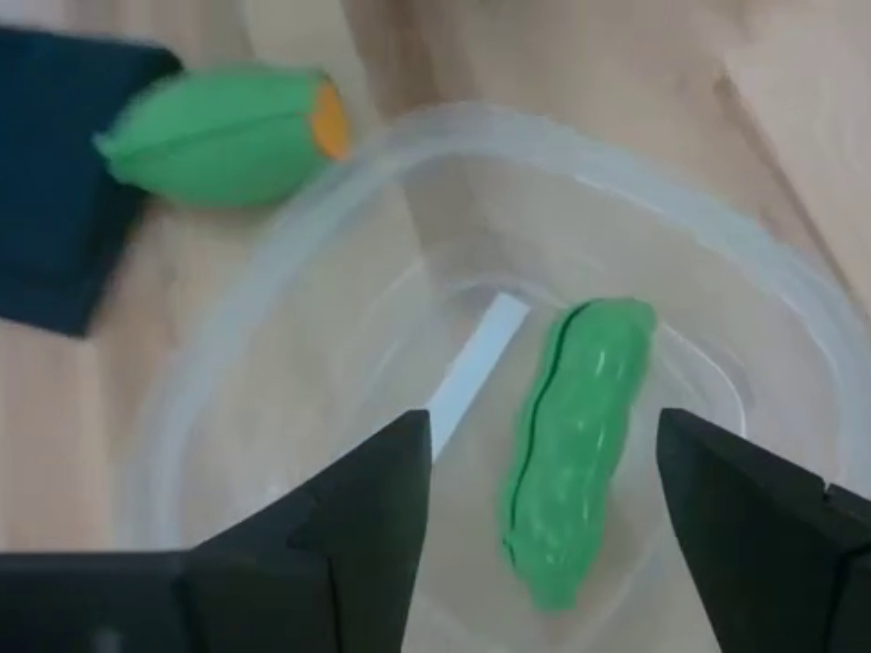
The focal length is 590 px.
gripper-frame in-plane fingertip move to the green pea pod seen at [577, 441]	right 1.3 cm, down 2.7 cm
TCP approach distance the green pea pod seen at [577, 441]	4.0 cm
